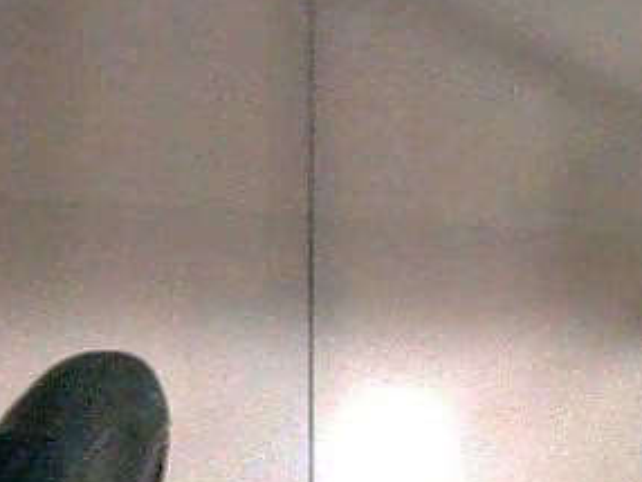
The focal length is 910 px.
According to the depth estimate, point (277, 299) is 71.5 centimetres from the camera.
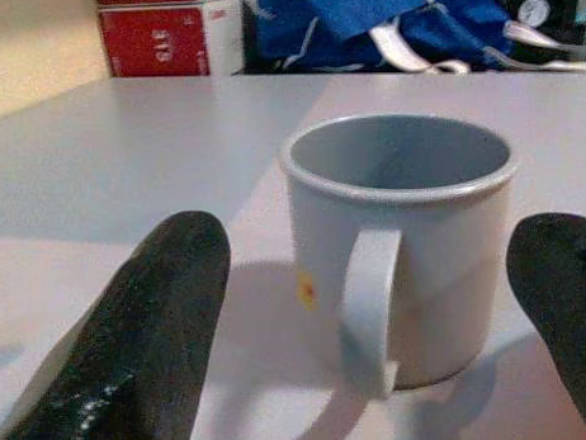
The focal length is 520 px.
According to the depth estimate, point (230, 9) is 78.0 centimetres from the camera.
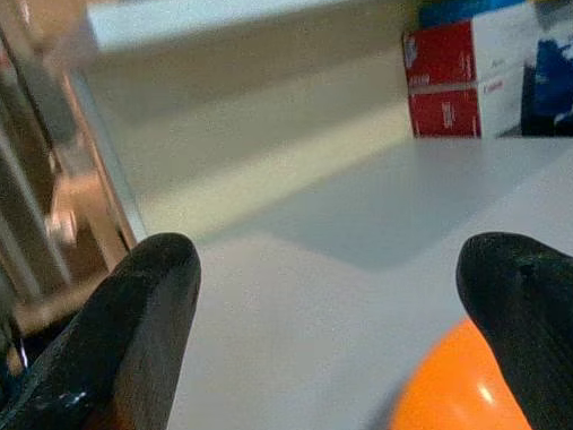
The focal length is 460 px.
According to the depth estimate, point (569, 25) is 92.5 centimetres from the camera.
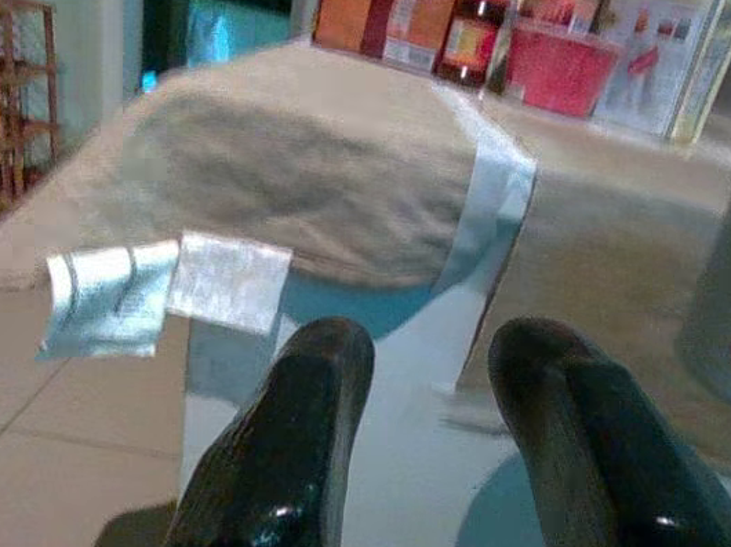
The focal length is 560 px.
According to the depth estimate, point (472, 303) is 39.7 centimetres from the camera.
